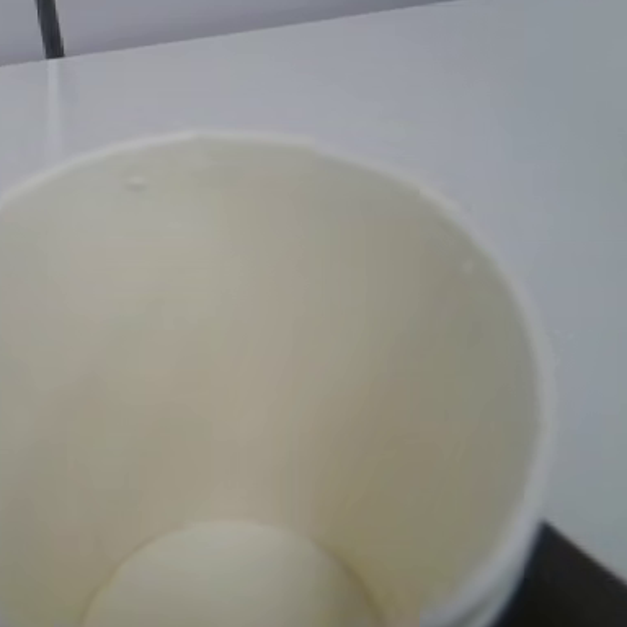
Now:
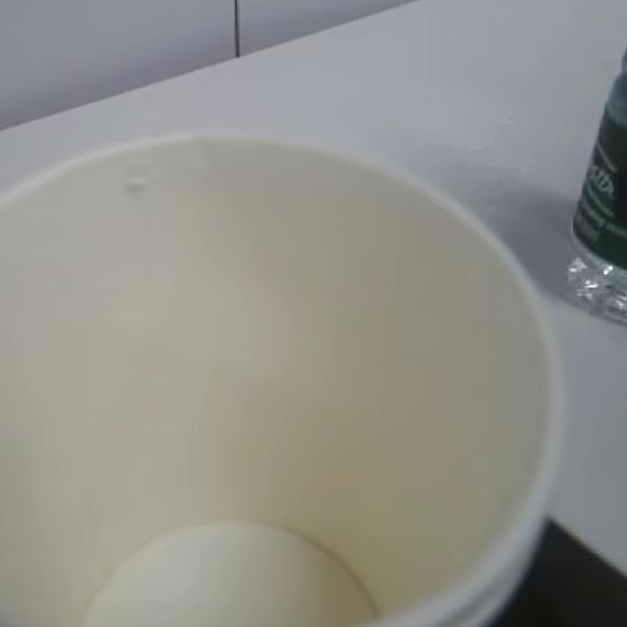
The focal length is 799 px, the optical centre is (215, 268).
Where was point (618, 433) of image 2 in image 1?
out of view
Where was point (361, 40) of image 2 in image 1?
out of view
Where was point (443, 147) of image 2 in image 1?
out of view
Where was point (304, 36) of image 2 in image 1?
out of view
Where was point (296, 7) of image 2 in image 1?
out of view
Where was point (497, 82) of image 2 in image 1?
out of view
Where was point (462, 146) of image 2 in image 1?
out of view
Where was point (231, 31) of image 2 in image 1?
out of view
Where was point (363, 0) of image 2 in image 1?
out of view
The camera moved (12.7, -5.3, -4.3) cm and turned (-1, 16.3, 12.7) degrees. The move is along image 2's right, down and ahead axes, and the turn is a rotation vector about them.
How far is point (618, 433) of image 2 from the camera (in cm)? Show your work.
In image 1: out of view, so can't triangulate
Estimated depth ≈ 26.9 cm
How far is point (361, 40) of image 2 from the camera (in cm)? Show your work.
In image 1: out of view, so can't triangulate
Estimated depth ≈ 53.7 cm
